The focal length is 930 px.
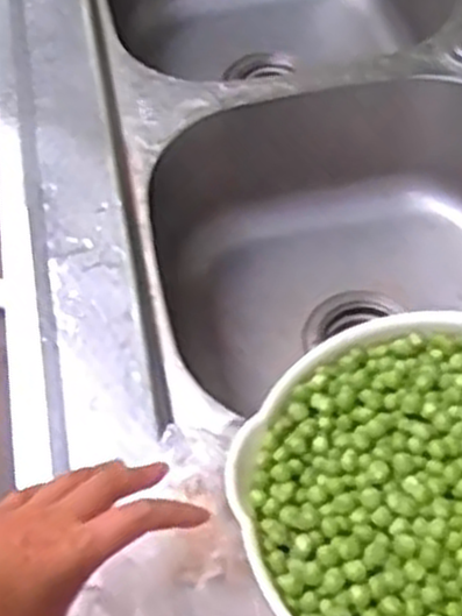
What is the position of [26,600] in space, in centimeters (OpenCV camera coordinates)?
(-9.3, 13.2, 43.4)

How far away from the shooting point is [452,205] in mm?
947

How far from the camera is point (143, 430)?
24.97 inches

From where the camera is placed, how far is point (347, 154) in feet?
3.046

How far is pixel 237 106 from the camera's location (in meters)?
0.870

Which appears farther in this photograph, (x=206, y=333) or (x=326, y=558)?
(x=206, y=333)

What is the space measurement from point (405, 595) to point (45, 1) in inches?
29.58

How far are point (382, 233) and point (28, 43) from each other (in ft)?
1.335

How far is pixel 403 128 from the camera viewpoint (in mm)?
917

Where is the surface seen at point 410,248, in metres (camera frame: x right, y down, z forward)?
(0.186, -0.062, 0.963)

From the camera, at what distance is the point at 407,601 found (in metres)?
0.468

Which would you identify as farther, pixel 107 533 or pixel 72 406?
pixel 72 406

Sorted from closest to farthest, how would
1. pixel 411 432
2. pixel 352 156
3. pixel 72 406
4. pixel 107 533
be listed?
pixel 107 533 < pixel 411 432 < pixel 72 406 < pixel 352 156

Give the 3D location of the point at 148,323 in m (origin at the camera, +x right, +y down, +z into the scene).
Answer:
(-0.062, 0.011, 0.699)

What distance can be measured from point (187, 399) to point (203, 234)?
0.973 feet

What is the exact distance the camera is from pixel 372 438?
0.517 meters

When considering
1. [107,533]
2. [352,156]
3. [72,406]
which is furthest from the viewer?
[352,156]

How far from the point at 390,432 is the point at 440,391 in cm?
4.0

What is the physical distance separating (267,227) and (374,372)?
0.426 metres

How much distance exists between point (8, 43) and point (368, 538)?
2.084ft

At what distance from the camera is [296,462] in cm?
51.7

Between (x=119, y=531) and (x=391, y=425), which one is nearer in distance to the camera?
(x=119, y=531)

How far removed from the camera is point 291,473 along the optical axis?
514 millimetres
